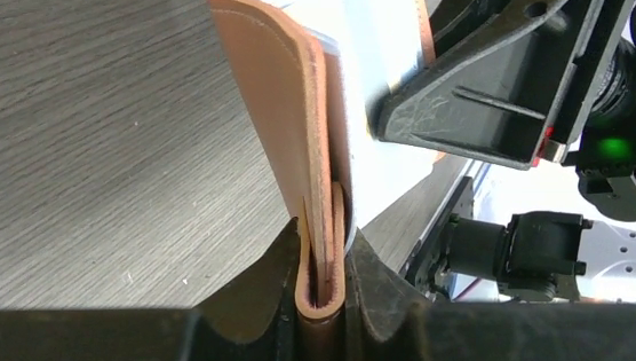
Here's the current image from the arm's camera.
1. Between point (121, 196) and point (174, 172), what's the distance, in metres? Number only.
0.028
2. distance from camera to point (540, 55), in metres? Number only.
0.201
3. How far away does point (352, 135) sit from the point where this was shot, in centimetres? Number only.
17.0
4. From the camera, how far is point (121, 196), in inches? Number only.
7.7
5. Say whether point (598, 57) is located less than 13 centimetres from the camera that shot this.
no
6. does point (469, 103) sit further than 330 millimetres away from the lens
no
